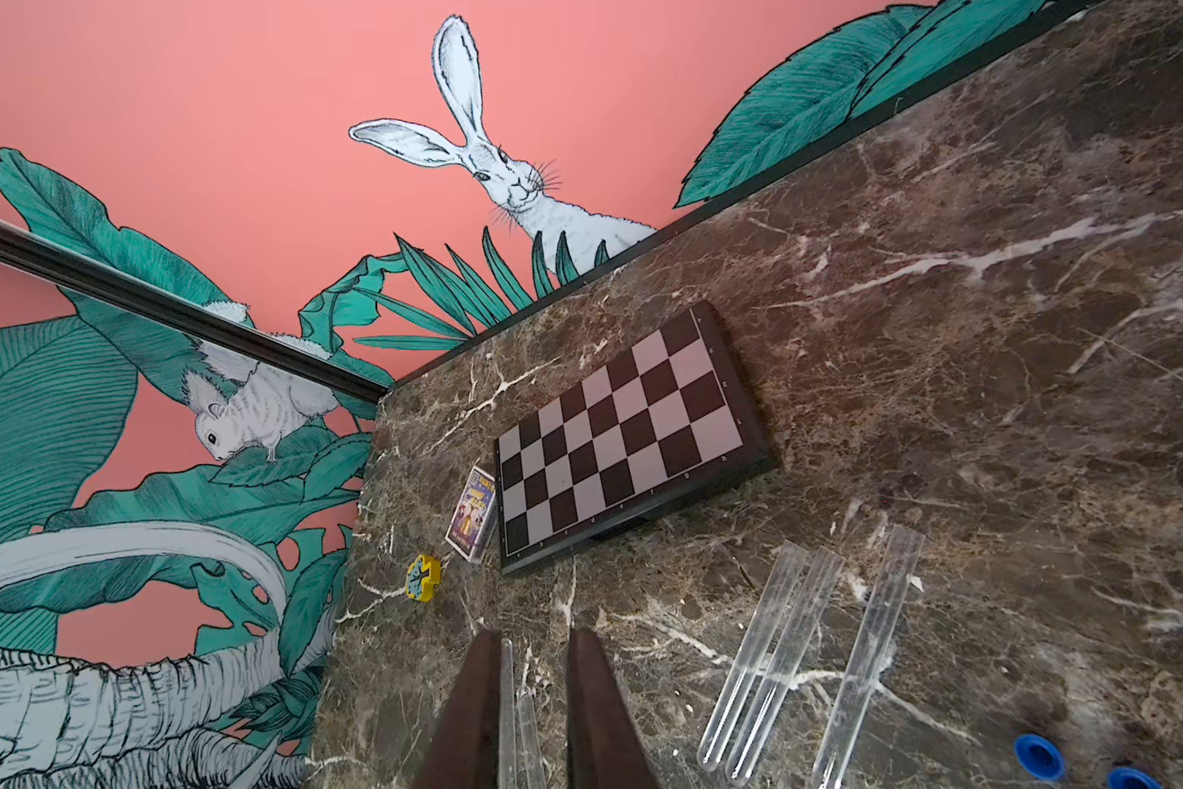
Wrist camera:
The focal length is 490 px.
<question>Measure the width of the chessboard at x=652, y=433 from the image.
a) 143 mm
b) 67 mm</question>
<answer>a</answer>
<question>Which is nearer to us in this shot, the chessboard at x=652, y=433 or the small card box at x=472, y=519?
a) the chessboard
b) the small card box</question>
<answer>a</answer>
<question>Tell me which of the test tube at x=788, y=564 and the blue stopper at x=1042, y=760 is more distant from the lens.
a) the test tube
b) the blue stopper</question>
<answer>a</answer>
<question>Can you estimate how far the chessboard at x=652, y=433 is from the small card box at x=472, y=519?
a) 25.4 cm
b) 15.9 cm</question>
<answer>a</answer>
